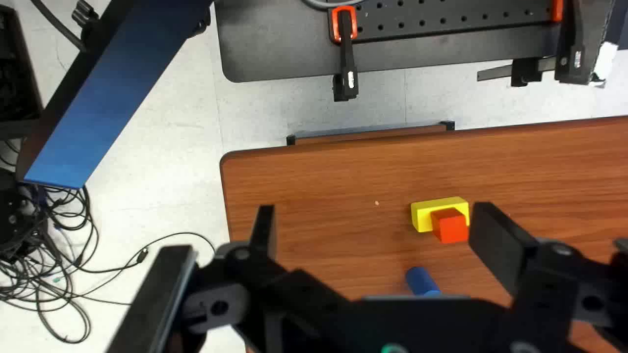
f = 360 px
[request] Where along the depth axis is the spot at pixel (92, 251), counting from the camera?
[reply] Depth: 1.304m.
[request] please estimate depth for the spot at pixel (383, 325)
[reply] Its depth is about 0.076m.
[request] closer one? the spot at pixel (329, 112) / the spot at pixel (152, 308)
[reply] the spot at pixel (152, 308)
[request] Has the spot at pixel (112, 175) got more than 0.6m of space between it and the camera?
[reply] yes
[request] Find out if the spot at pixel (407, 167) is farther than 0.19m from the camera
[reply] yes
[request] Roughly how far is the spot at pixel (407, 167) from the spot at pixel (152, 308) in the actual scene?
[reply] It's about 0.395m.
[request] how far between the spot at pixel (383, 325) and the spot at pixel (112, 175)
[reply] 1.362m
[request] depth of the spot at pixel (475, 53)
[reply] About 0.449m.
